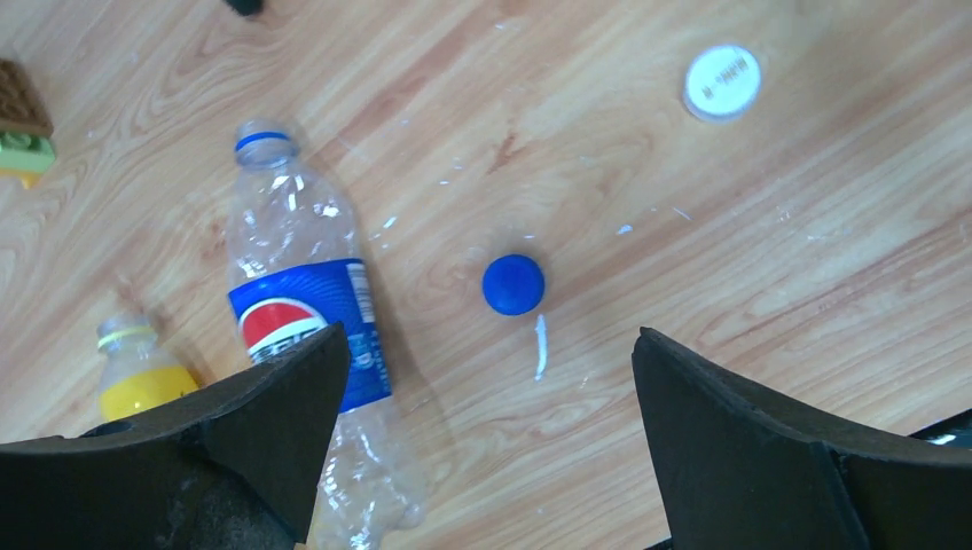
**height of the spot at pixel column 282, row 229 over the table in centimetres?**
2.9

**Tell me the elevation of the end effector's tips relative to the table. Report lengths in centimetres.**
10.4

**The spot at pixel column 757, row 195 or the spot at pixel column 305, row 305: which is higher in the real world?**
spot at pixel column 305, row 305

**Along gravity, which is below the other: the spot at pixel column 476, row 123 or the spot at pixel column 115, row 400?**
spot at pixel column 476, row 123

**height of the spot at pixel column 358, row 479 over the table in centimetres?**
1.5

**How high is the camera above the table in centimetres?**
24.4

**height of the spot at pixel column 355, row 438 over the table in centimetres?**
1.8

